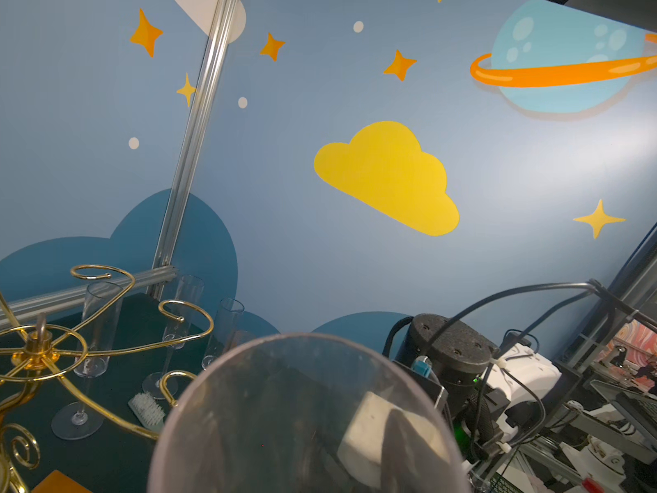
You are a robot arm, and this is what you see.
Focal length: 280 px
Estimate how far from the lens the spot at pixel x=139, y=260 is. I need it in centimetres. Number only.
73.3
depth from camera for the spot at pixel x=420, y=341
I need it in centimetres. Number only.
22.6
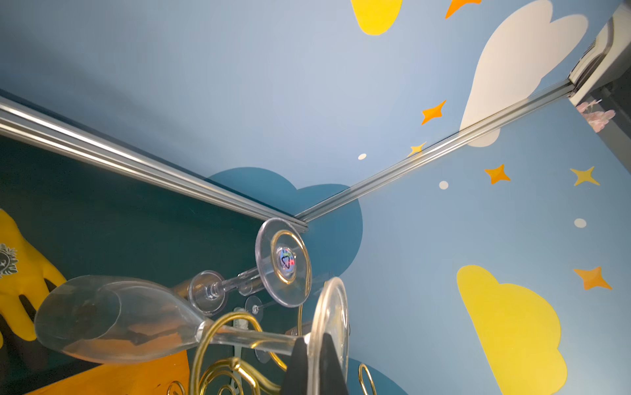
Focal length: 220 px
Estimate how far from the lens the spot at pixel x=453, y=361 is. I need it in centimetres. Number only.
61.3
depth from camera for the spot at pixel x=405, y=246
I need it in centimetres. Number only.
71.6
